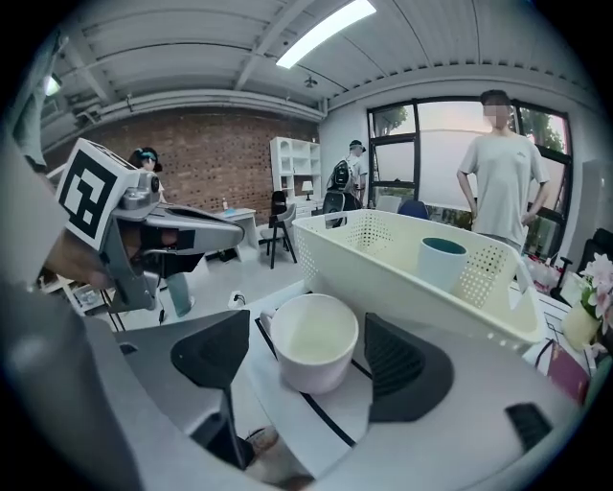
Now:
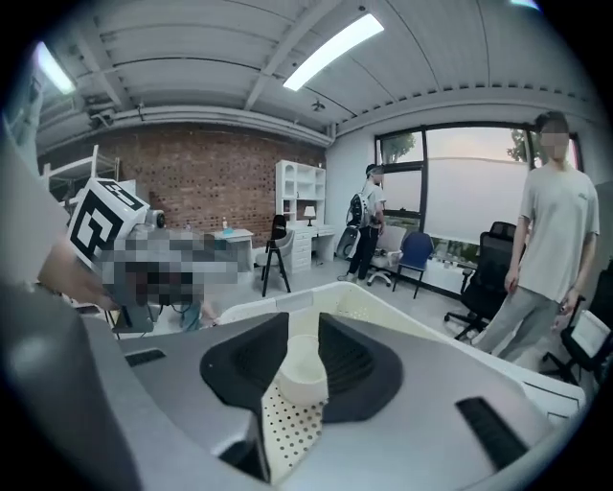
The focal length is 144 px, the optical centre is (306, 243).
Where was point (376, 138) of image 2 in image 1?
[369, 112]
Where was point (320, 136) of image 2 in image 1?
[312, 111]
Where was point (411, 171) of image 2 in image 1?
[403, 142]
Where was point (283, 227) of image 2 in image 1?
[282, 203]
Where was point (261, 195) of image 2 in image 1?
[258, 173]
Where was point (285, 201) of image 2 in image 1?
[283, 178]
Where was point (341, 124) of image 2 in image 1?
[333, 98]
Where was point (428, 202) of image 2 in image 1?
[421, 172]
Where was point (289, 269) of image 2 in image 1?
[293, 242]
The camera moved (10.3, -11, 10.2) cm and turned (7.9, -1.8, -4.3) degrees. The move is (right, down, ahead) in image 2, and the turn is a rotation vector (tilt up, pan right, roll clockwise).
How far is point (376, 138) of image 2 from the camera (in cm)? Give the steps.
Same point in image 1: (369, 112)
Lens distortion: too large to triangulate
Depth ≈ 228.4 cm
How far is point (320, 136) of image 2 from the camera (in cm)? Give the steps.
Same point in image 1: (312, 111)
Lens distortion: too large to triangulate
Depth ≈ 244.5 cm
